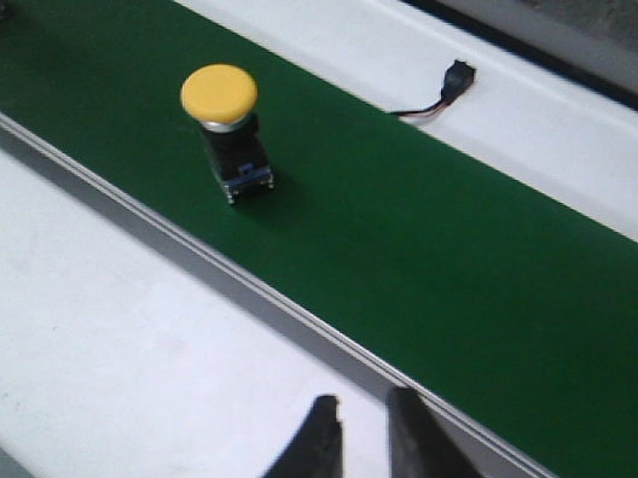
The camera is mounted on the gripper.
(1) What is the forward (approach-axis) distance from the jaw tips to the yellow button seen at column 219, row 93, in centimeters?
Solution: 19.1 centimeters
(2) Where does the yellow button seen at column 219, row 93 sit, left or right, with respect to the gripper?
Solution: Left
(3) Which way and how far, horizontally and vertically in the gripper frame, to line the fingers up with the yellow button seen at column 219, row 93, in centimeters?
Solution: 7.1 centimeters left; 5.3 centimeters up
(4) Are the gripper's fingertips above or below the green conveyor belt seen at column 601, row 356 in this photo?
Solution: Below
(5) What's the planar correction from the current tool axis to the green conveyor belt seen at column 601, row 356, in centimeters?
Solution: 12.2 centimeters right; 8.0 centimeters down
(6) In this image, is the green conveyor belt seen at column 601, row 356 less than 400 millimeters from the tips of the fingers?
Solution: Yes
